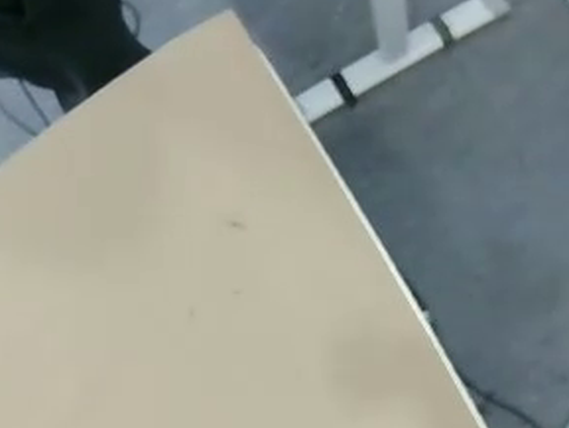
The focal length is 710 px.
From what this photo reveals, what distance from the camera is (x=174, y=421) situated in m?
0.432

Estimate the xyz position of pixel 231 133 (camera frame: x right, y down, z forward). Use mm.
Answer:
(-33, -52, 453)

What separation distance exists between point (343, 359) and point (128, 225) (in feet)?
0.533

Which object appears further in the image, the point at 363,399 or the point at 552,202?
the point at 552,202

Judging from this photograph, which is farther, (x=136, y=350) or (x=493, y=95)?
(x=493, y=95)

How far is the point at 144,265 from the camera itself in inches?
17.78

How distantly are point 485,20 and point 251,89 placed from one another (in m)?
0.983

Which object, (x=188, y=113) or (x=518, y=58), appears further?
(x=518, y=58)

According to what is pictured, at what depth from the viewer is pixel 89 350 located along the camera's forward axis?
1.477ft

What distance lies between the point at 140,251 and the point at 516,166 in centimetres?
95.2

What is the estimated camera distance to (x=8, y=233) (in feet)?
1.560

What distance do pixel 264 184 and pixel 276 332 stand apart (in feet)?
0.299

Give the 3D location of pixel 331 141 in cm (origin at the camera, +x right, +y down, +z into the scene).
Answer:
(8.7, -13.5, 131.3)

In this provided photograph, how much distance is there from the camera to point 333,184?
0.432 m

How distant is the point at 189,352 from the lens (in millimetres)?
437

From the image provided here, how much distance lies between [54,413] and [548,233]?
99.6 centimetres

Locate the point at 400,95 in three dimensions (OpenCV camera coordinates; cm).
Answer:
(21.4, -22.2, 130.7)

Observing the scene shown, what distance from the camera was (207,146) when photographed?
455mm

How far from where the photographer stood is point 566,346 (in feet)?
3.854

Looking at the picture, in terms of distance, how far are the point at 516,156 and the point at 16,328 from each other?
1.010 metres

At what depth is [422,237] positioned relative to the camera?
4.111ft
